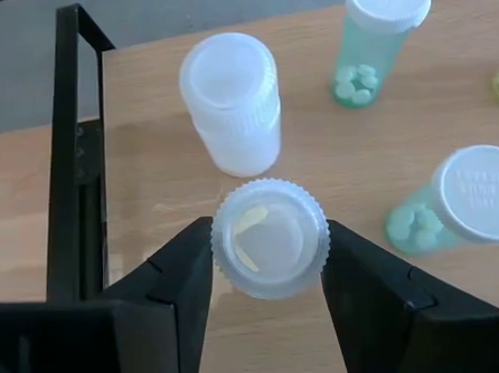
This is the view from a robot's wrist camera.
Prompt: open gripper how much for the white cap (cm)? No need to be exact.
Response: 3

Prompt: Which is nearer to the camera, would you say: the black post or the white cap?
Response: white cap

